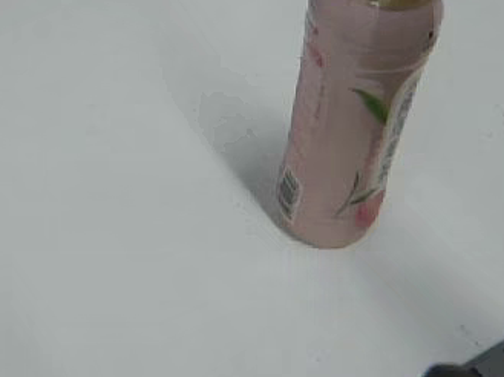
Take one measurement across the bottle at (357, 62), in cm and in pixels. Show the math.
Real size ≈ 5.6 cm
Edge pixels: (304, 44), (417, 82)
Apparent size = sqrt((417 - 304)^2 + (82 - 44)^2) = 119 px
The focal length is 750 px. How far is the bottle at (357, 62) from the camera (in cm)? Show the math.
Distance = focal length * real size / apparent size = 750 * 5.6 / 119 = 35.3 cm
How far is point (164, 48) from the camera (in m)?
0.56
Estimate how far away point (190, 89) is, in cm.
52.9
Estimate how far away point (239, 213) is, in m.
0.46
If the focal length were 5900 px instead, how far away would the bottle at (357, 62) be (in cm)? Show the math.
Distance = focal length * real size / apparent size = 5900 * 5.6 / 119 = 277.6 cm
